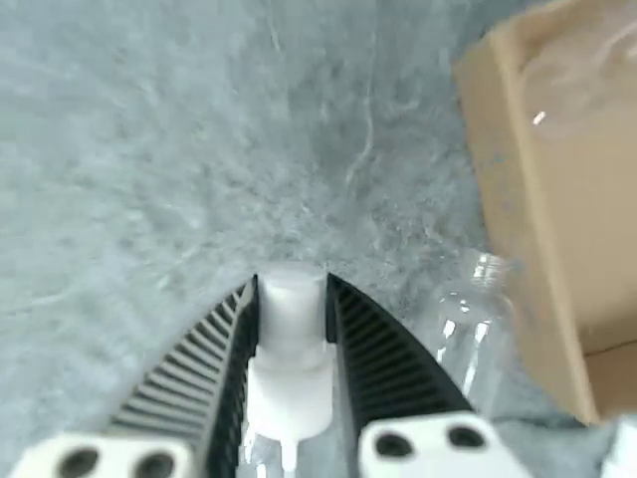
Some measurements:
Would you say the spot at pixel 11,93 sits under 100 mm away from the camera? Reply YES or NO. NO.
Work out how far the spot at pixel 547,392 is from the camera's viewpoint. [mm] About 191 mm.
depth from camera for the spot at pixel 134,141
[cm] About 19.9 cm.
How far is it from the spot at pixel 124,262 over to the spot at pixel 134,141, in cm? About 5.5 cm.
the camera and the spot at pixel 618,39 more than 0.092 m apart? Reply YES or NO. YES.
